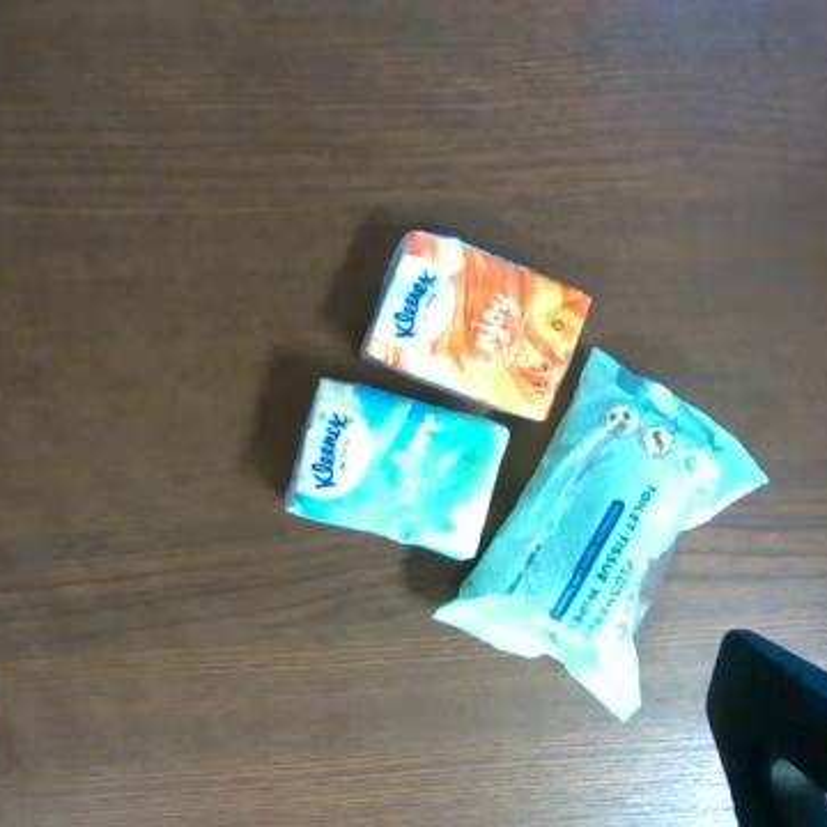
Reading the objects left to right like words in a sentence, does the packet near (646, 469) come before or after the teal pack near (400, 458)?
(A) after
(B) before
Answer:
(A) after
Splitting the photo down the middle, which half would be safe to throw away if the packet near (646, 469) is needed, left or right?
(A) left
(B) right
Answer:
(A) left
